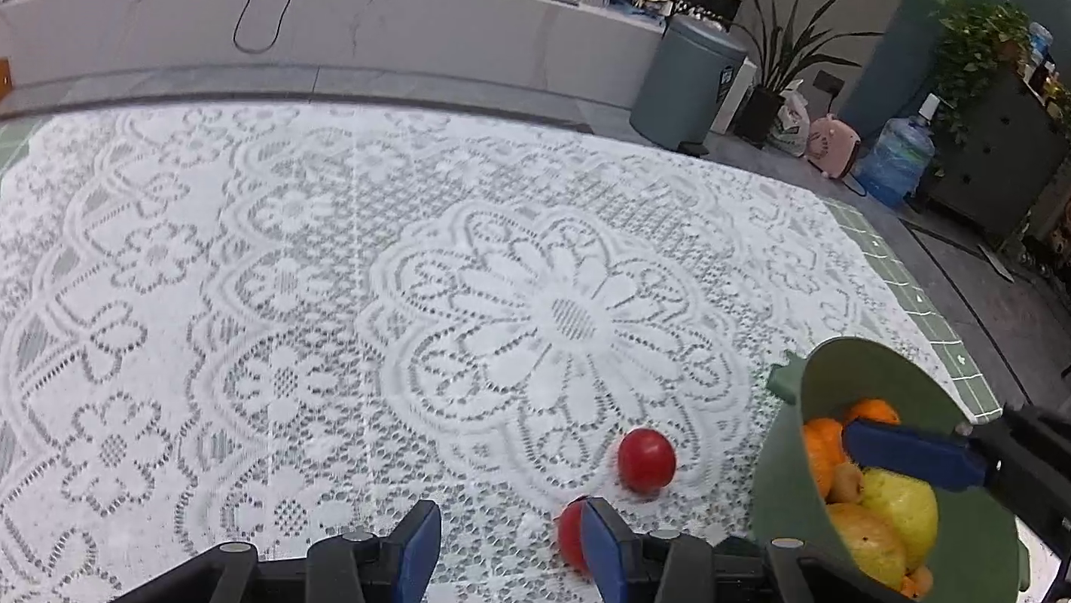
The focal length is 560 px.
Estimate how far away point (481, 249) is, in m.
0.380
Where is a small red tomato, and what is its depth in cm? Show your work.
Position in the image: (647, 454)
Edge pixels: (646, 428), (646, 493)
Size in the image = 493 − 428 = 65 px
Physical size ≈ 3.3 cm
Depth = focal length × physical size ÷ size in the image = 560 × 3.3 ÷ 65 = 28.4 cm
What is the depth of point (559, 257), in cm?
39.8
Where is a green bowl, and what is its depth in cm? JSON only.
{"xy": [973, 560], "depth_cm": 25.2}
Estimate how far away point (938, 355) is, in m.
0.498
